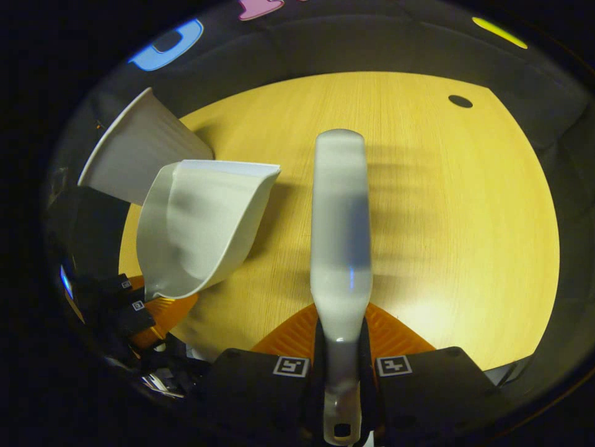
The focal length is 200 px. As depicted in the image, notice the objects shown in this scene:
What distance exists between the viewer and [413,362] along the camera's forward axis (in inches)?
2.04

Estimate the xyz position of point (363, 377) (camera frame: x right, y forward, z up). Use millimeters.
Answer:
(23, 57, -75)

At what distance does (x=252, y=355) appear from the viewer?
2.80 inches

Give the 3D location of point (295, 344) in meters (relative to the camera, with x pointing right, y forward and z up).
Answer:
(-0.005, 0.087, -0.072)

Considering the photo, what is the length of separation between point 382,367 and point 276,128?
1.027 ft

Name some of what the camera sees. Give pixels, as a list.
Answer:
- broom [341,230]

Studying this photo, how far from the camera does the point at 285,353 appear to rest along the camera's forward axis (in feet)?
0.26

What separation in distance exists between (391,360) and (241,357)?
0.07m

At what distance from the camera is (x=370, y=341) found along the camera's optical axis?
82 mm

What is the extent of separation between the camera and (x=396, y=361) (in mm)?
57

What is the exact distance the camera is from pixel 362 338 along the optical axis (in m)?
0.09

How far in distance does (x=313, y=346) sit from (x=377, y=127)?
25.9 centimetres

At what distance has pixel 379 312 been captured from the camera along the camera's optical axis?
0.363 feet

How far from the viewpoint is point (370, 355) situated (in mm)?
70

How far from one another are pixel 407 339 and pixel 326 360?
0.153 feet
